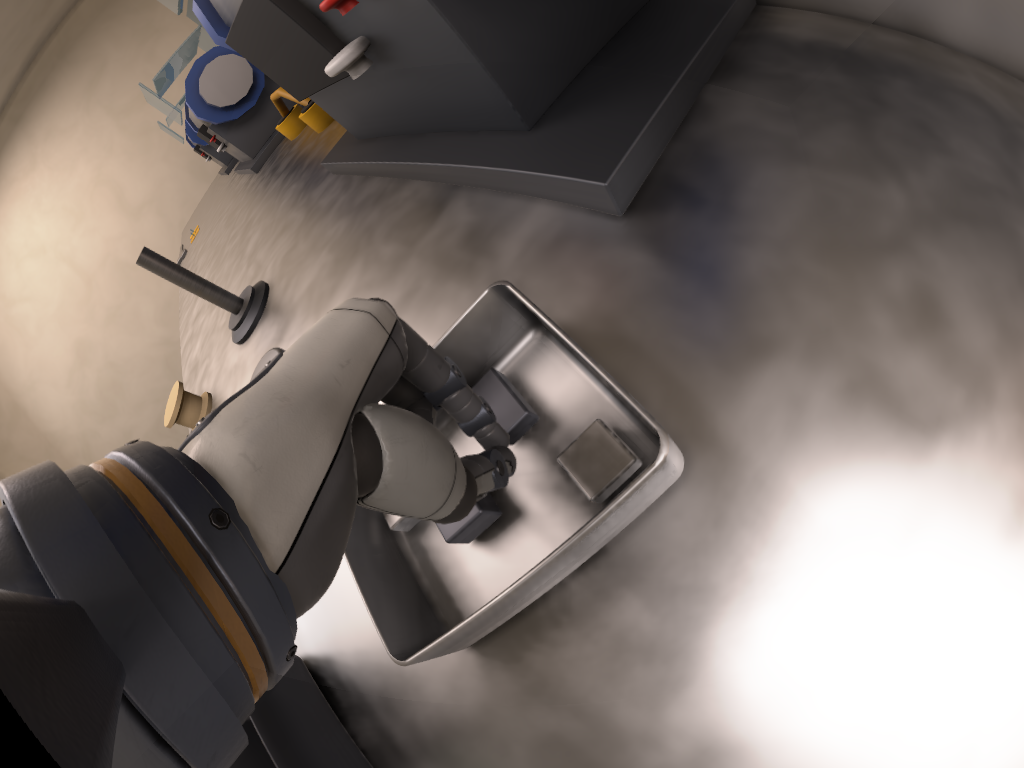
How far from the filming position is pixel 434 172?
330 mm

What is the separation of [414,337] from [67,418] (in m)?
4.26

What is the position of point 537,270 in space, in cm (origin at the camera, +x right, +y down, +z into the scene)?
(1.6, -7.2, 25.3)

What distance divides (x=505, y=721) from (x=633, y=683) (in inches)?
2.95

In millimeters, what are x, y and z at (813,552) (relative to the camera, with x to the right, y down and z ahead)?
(126, 70, 128)

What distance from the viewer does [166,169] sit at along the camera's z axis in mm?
2022

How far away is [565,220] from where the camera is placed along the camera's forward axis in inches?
10.04

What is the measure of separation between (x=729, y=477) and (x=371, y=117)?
1.516 feet

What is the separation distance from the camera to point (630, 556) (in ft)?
0.56

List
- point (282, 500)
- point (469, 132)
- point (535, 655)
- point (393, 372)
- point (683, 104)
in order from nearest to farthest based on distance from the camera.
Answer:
point (282, 500) → point (393, 372) → point (535, 655) → point (683, 104) → point (469, 132)

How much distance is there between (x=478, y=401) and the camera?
18.1 cm

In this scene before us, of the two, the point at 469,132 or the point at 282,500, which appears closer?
the point at 282,500

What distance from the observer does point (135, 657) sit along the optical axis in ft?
0.09

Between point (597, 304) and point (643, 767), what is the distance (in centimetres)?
24.4

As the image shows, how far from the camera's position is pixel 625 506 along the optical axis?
5.57 inches

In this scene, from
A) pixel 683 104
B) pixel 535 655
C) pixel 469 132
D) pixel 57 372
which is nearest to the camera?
pixel 535 655

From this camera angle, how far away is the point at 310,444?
76 millimetres

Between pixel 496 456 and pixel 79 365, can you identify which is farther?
pixel 79 365

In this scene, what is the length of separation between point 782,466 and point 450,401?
0.484 ft

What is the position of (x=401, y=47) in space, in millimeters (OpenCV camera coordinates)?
(-80, -244, 220)

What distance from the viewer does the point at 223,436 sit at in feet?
0.22

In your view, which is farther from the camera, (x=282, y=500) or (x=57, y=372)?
(x=57, y=372)

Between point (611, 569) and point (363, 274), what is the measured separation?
0.33 metres
